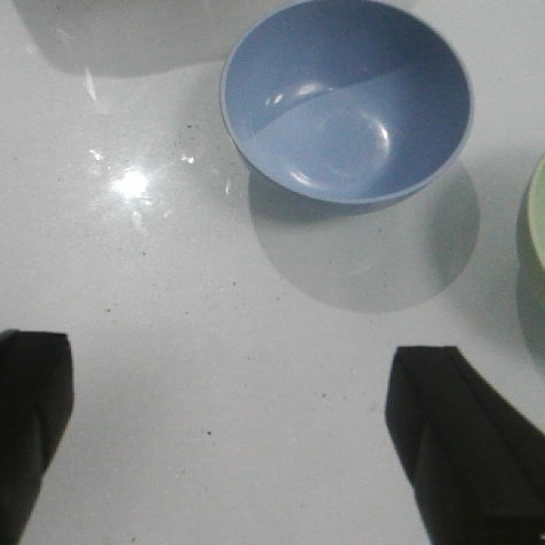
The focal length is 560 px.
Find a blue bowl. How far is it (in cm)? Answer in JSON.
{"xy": [346, 97], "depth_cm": 35.7}
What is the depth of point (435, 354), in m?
0.103
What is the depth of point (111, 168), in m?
0.350
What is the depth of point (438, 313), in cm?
31.1
